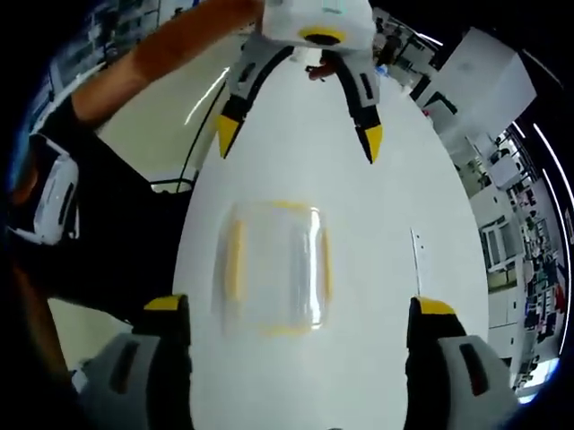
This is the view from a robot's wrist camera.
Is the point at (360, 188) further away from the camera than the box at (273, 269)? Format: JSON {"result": true}
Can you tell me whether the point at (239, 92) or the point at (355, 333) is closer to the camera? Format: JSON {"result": "point at (239, 92)"}
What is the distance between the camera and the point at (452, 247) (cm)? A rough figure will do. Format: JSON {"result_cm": 50}
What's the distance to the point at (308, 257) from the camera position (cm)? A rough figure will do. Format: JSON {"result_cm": 36}
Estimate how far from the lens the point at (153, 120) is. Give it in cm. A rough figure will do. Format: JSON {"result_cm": 126}
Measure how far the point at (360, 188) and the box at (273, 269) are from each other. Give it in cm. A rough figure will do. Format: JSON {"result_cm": 31}
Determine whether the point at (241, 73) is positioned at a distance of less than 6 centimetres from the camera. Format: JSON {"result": false}
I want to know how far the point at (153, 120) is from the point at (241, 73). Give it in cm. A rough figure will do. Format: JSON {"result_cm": 194}
